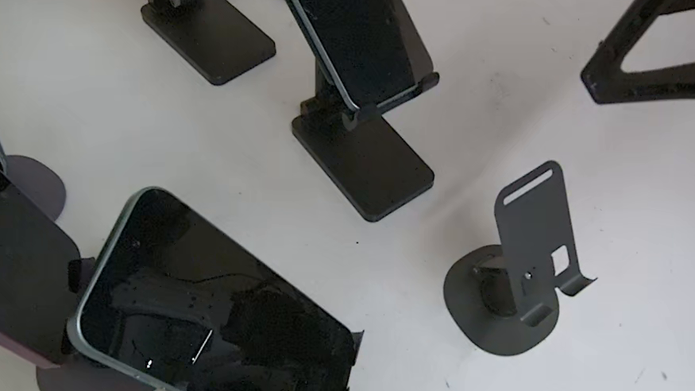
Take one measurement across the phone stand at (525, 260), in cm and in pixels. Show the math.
True span ≈ 10.8 cm
Edges: (465, 334), (568, 210)
Span in the image = sqrt((568 - 465)^2 + (334 - 210)^2) = 161 px
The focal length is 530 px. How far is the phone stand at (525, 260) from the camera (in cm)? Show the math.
Distance = focal length * true span / span in the image = 530 * 10.8 / 161 = 35.6 cm
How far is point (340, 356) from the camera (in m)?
0.305
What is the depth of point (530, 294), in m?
0.334
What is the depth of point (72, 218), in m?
0.385
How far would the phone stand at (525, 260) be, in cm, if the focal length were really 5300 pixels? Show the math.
Distance = focal length * true span / span in the image = 5300 * 10.8 / 161 = 355.5 cm
